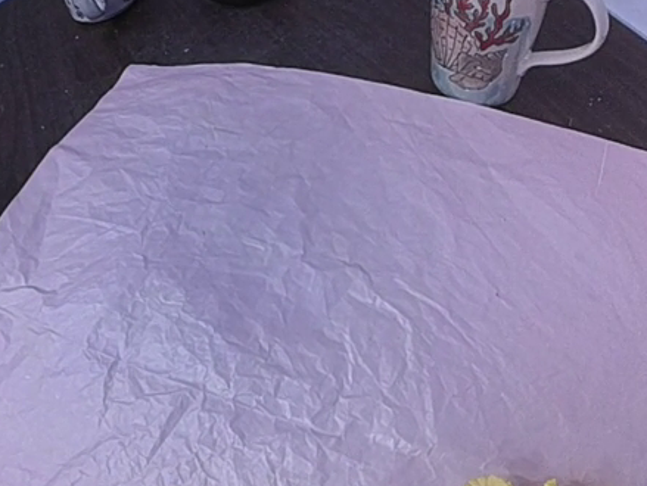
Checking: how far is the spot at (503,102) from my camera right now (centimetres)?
37.8 centimetres.
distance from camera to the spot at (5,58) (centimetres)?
48.2 centimetres.
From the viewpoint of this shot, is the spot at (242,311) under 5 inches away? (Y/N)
N.
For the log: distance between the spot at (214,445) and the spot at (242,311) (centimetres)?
8.2 centimetres.
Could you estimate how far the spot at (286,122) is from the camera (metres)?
0.373 metres.
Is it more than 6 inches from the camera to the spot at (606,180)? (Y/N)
Y.
